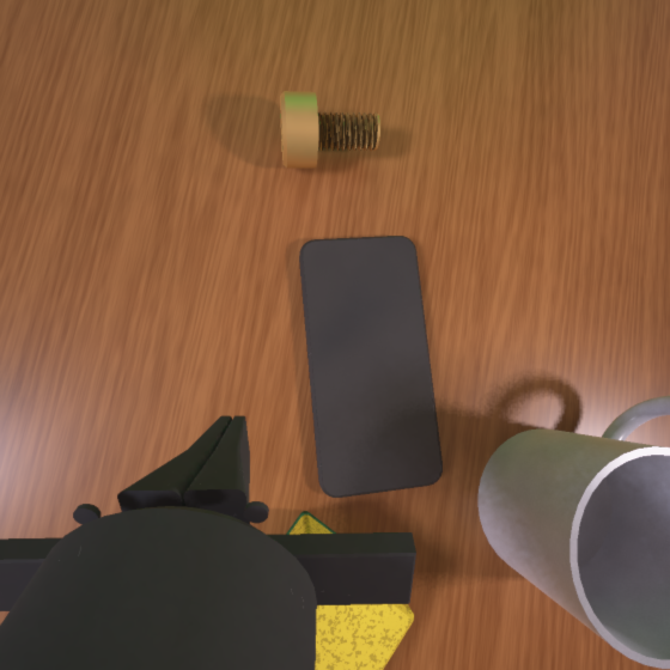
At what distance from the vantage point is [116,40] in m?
0.239

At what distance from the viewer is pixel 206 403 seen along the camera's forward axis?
0.719ft

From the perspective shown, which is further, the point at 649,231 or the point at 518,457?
the point at 649,231

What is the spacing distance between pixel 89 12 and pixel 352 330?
244 mm

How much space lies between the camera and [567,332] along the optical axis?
251 millimetres

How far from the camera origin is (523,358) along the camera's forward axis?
0.805 ft

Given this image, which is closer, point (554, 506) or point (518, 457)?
point (554, 506)

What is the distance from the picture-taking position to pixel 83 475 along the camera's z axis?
20.7 cm

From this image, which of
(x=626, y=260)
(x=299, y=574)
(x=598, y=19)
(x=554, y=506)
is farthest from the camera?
(x=598, y=19)

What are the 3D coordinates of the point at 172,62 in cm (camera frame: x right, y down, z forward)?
(-9.7, -16.2, 24.2)

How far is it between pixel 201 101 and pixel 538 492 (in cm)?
27.7

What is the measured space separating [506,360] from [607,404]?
0.069m

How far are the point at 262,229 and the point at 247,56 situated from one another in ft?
0.361

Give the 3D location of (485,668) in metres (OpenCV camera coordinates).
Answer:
(0.081, 0.181, 0.219)

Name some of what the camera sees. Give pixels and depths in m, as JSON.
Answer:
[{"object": "bolt", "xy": [330, 131], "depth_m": 0.221}, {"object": "mug", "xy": [613, 534], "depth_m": 0.230}, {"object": "phone", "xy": [369, 366], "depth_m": 0.224}]

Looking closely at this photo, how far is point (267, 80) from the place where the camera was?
248mm

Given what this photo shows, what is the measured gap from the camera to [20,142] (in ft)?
0.737

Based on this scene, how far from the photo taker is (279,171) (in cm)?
24.1
